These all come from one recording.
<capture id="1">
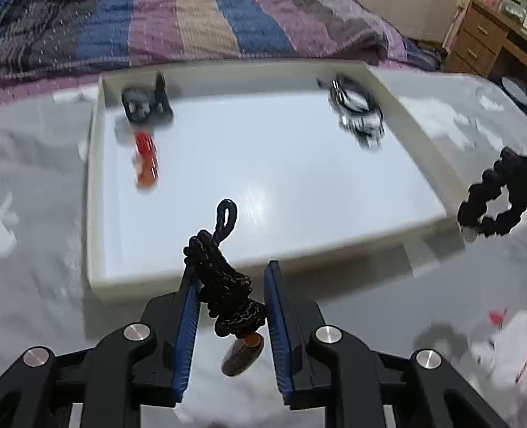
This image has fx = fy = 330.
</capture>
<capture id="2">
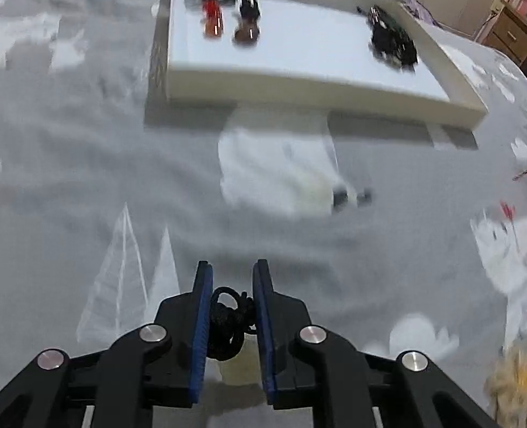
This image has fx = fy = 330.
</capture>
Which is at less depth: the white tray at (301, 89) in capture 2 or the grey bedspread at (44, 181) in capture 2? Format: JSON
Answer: {"estimate": "grey bedspread"}
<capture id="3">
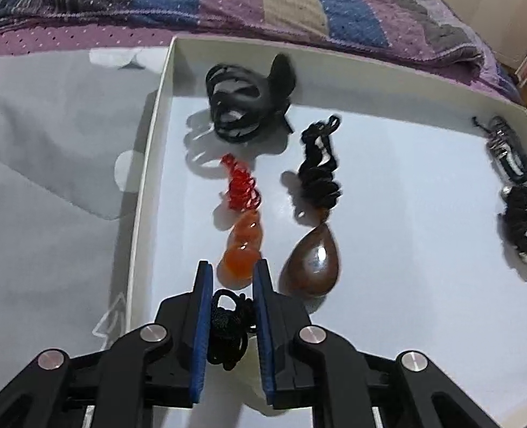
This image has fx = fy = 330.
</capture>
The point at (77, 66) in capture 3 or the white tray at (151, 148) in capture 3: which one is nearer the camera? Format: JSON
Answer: {"estimate": "white tray at (151, 148) in capture 3"}
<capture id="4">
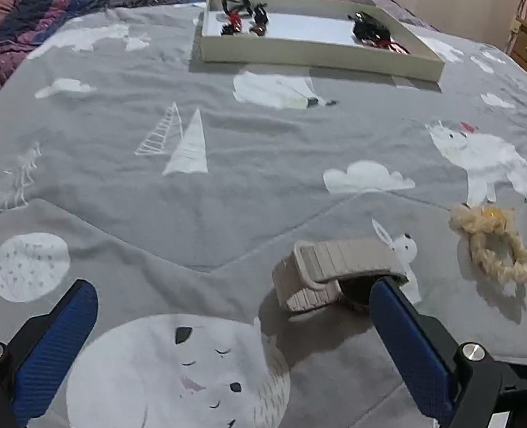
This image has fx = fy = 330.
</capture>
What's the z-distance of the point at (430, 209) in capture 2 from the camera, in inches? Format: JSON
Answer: {"estimate_in": 9.5}
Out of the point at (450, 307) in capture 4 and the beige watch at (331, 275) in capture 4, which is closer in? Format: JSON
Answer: {"estimate": "beige watch at (331, 275) in capture 4"}
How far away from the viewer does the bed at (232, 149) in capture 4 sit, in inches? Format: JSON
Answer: {"estimate_in": 10.5}
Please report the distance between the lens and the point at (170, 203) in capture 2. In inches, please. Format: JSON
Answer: {"estimate_in": 7.6}
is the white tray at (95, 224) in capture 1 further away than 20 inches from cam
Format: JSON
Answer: {"estimate": false}
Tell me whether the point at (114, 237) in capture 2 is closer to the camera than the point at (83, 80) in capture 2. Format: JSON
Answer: {"estimate": true}
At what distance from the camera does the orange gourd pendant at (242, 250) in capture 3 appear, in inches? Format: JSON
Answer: {"estimate_in": 5.9}
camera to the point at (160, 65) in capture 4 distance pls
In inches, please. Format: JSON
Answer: {"estimate_in": 13.9}
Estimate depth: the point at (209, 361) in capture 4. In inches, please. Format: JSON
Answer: {"estimate_in": 6.4}
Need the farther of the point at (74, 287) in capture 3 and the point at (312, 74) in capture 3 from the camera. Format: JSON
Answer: {"estimate": "point at (312, 74) in capture 3"}
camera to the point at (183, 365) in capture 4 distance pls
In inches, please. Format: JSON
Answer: {"estimate_in": 6.2}
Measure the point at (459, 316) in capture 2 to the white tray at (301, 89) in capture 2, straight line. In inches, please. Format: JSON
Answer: {"estimate_in": 8.1}
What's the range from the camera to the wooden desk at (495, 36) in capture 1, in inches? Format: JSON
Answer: {"estimate_in": 62.6}
